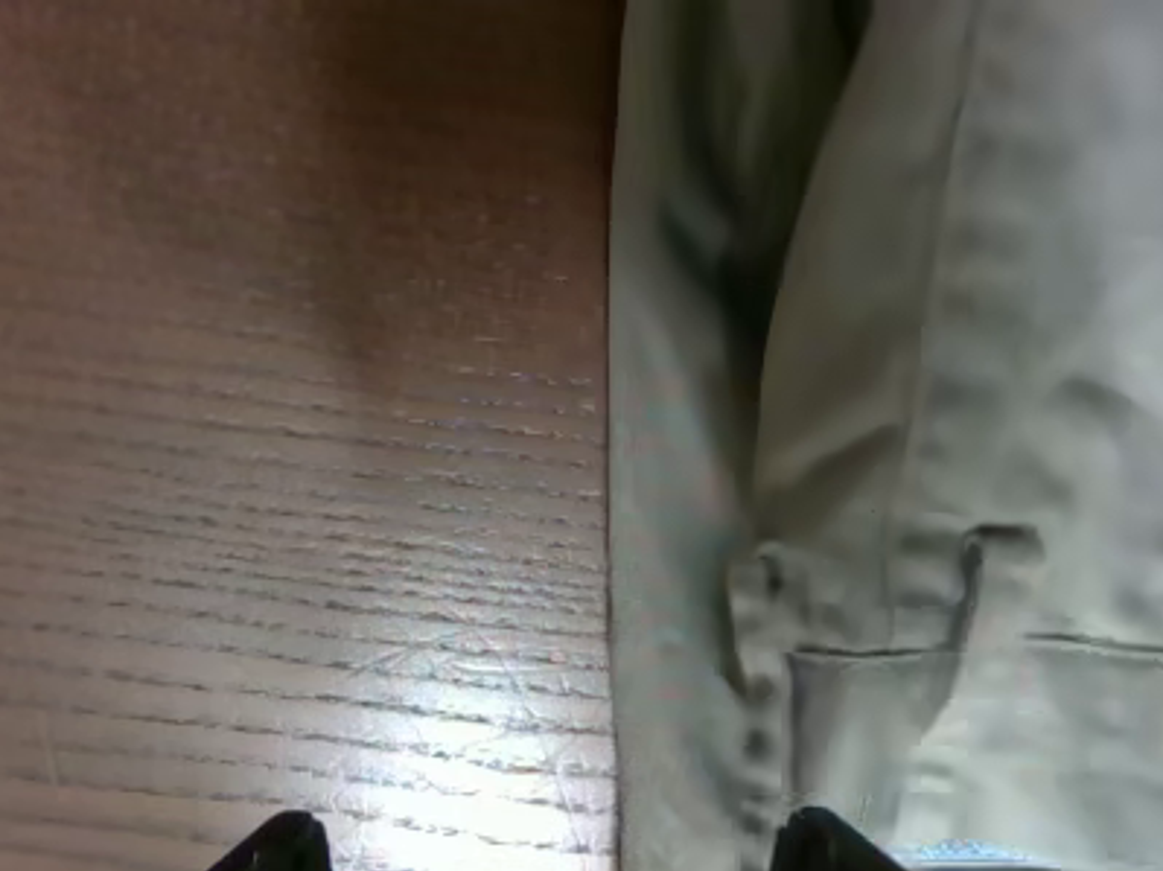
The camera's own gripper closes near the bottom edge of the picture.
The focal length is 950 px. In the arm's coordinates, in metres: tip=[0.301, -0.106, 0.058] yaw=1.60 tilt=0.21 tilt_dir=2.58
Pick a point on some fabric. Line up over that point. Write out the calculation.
Fabric: pixel (1050, 243)
Going straight down, the gripper lands at: (502, 611)
Gap right in the picture ≈ 0.083 m
Gap up in the picture ≈ 0.061 m
Picture right, in the arm's axes = (cos(yaw), sin(yaw)) = (cos(1.60), sin(1.60)) = (-0.029, 1.000)
Picture up, in the arm's axes = (-sin(yaw), cos(yaw)) = (-1.000, -0.029)
Move = gap right × picture right + gap up × picture up = 0.083 × (-0.029, 1.000) + 0.061 × (-1.000, -0.029) = (-0.063, 0.081) m
New position = tip + move = (0.301, -0.106) + (-0.063, 0.081) = (0.238, -0.025) m
Distance to move = √((-0.063)² + 0.081²) = 0.103 m
Lined up to begin with (within 0.02 m)? 0.103 ≥ 0.02, so no
